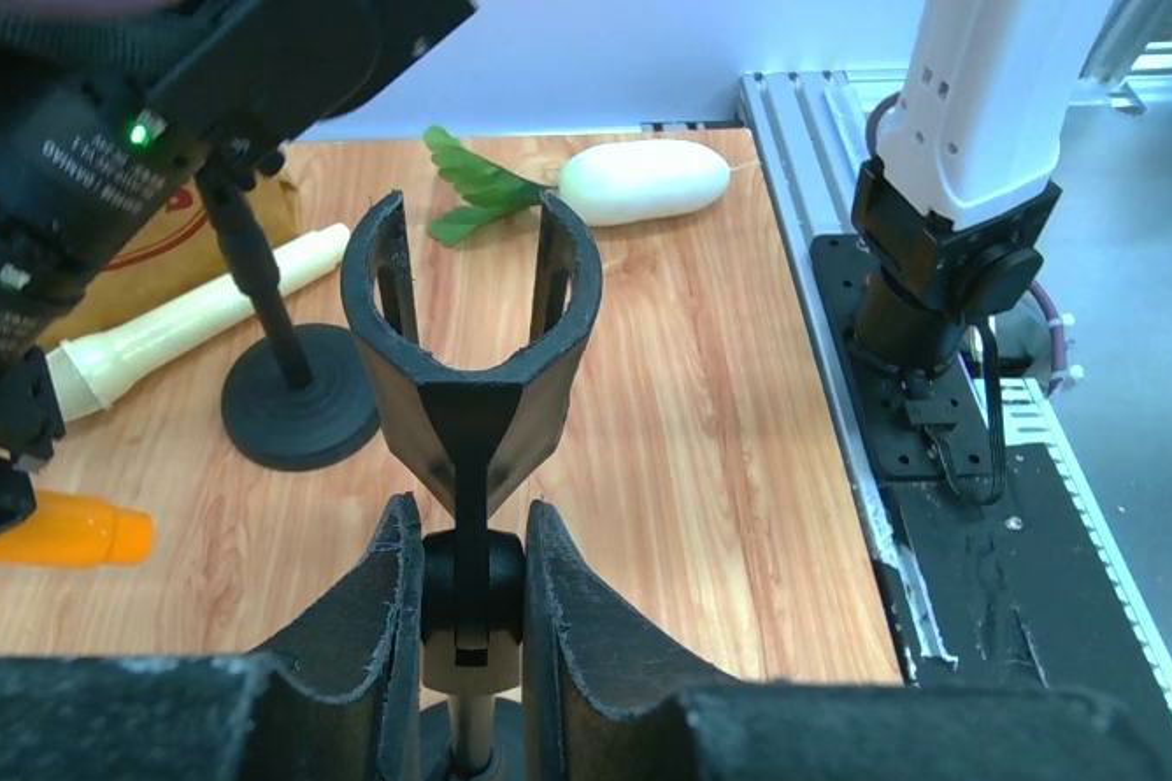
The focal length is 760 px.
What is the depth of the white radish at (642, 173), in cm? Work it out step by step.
Real span ≈ 5.6 cm
Edge pixels: (638, 141), (649, 219)
Span in the image = √((649 − 638)² + (219 − 141)²) = 79 px
Depth = focal length × real span ÷ span in the image = 760 × 5.6 ÷ 79 = 53.9 cm
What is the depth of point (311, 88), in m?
0.181
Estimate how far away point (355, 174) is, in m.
0.622
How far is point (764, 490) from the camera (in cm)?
44.6
